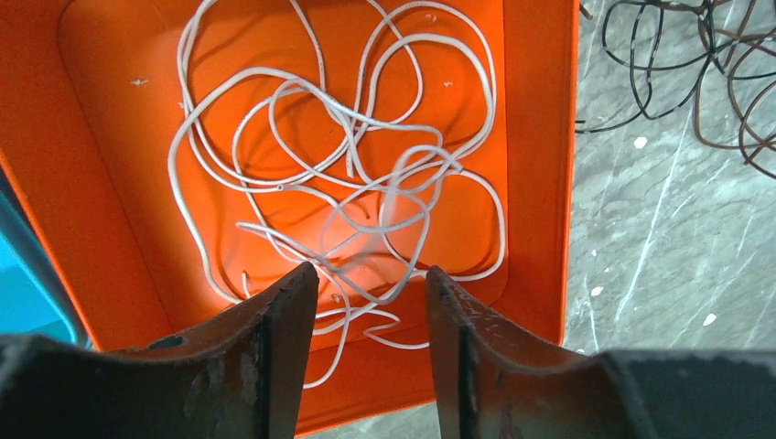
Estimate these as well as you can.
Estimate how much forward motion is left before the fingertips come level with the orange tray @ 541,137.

Looks like 0.051 meters.

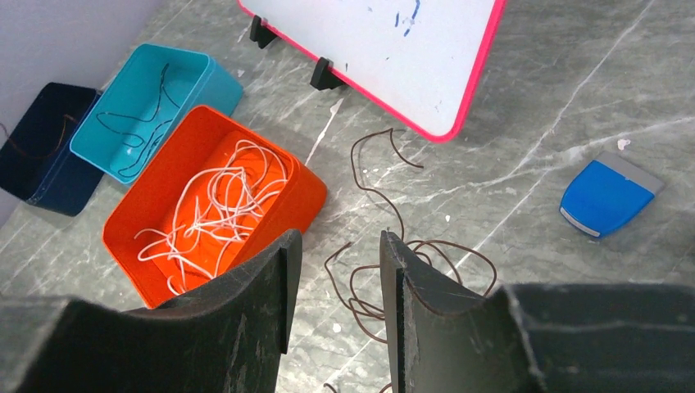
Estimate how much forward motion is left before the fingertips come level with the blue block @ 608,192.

Looks like 0.074 meters.

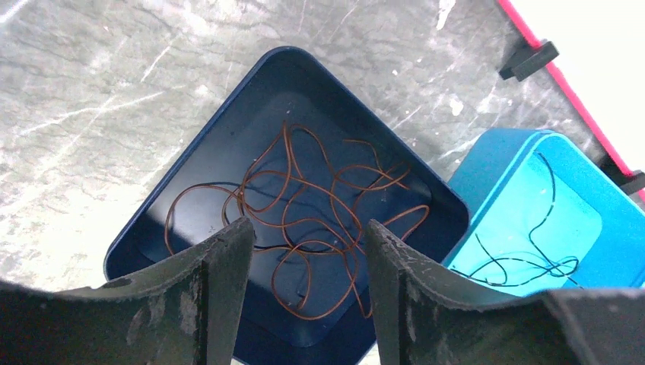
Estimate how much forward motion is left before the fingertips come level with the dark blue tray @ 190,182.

Looks like 0.073 meters.

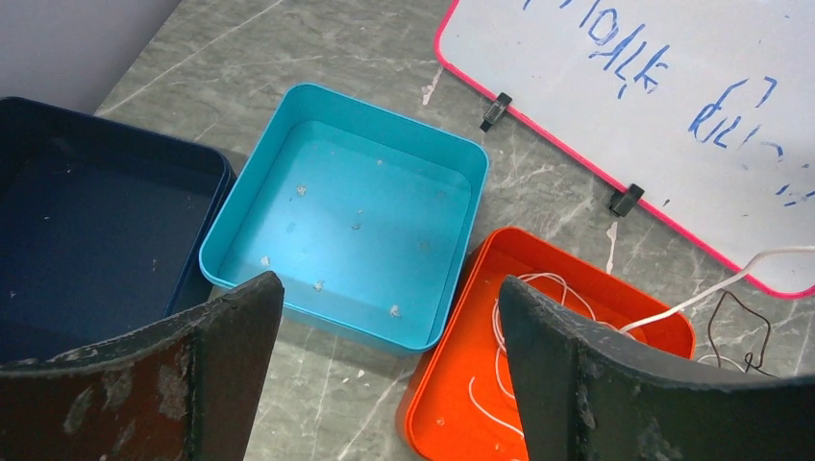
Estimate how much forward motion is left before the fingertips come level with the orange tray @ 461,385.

Looks like 0.037 meters.

